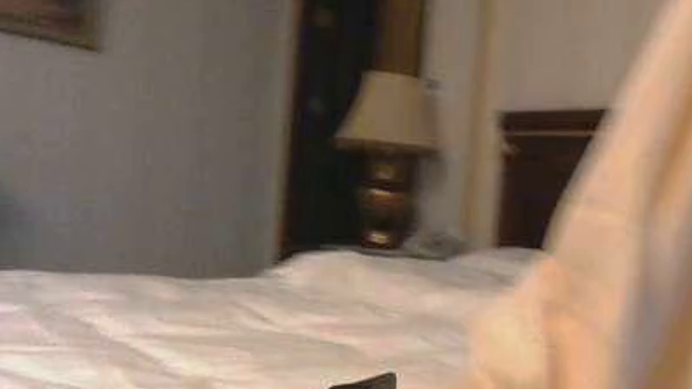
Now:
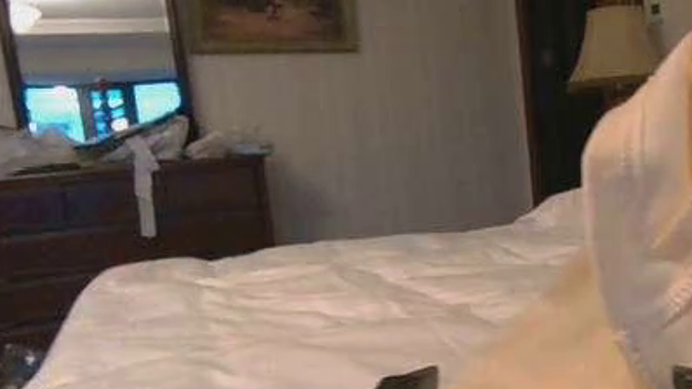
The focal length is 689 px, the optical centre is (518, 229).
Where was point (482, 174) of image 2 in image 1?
[222, 212]
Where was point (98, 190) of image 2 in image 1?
out of view
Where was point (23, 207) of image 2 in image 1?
out of view
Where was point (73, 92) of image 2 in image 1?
out of view
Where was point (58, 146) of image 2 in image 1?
out of view
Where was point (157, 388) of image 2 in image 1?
out of view
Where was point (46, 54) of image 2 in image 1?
out of view
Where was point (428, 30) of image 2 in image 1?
[188, 48]
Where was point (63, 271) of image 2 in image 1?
out of view
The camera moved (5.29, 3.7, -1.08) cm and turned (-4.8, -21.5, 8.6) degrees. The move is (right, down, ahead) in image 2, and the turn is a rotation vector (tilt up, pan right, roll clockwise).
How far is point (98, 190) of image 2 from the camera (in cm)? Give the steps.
In image 1: out of view, so can't triangulate
Estimated depth ≈ 275.2 cm
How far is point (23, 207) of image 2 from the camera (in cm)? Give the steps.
In image 1: out of view, so can't triangulate
Estimated depth ≈ 263.9 cm
